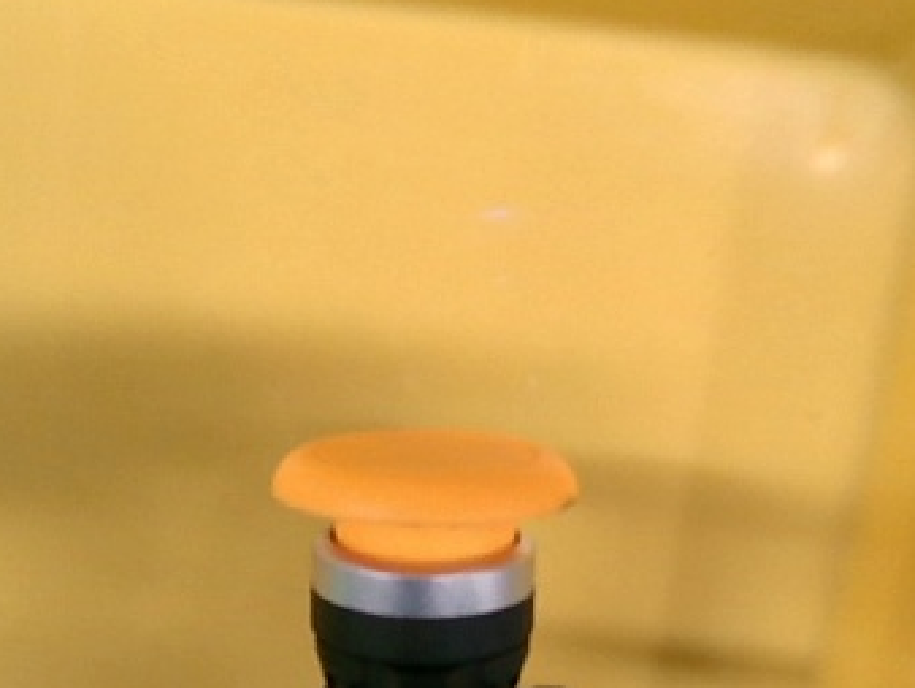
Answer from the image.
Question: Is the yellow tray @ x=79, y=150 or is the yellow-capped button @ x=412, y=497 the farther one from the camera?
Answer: The yellow tray is the farther one.

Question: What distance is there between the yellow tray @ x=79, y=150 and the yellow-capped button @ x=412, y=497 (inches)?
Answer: About 3.7 inches, straight-line.

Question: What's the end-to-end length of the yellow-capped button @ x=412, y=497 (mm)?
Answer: 36 millimetres end to end.

